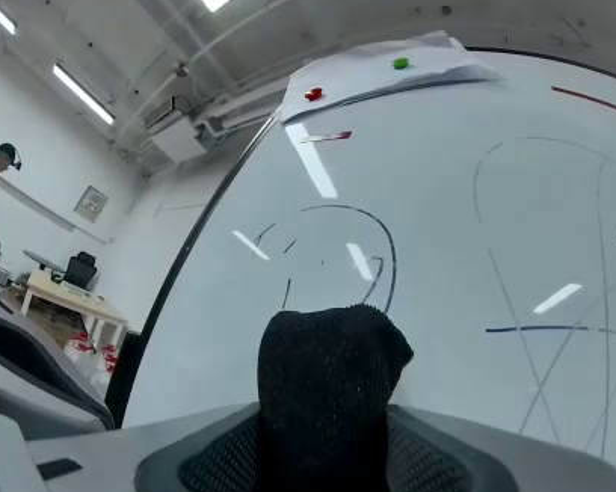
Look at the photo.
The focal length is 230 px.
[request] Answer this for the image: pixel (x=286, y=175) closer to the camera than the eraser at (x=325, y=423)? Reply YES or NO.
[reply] NO
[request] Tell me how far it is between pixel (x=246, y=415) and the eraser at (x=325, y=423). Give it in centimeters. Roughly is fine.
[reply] 3 centimeters
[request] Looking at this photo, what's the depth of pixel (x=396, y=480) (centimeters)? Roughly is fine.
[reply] 5 centimeters
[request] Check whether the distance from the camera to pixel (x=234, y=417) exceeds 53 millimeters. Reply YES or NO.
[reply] YES
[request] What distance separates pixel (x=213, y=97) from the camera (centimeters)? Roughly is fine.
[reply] 233 centimeters
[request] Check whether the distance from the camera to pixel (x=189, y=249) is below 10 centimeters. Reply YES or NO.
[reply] NO
